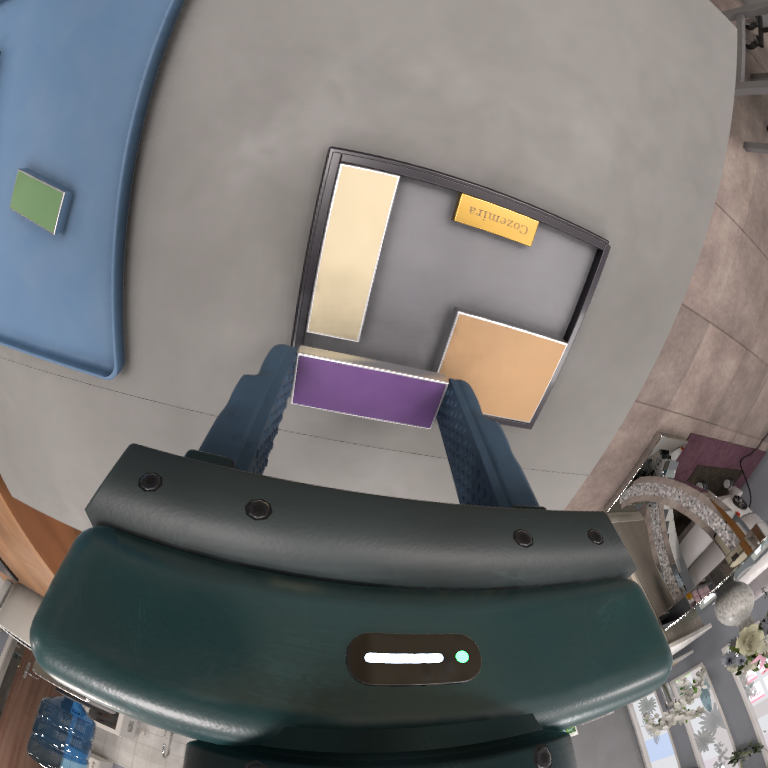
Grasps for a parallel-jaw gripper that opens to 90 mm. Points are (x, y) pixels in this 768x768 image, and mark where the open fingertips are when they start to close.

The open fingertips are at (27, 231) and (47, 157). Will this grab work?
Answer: Yes

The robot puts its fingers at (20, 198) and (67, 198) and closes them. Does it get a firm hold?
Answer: No

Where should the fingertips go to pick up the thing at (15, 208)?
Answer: [[34, 236], [53, 158]]

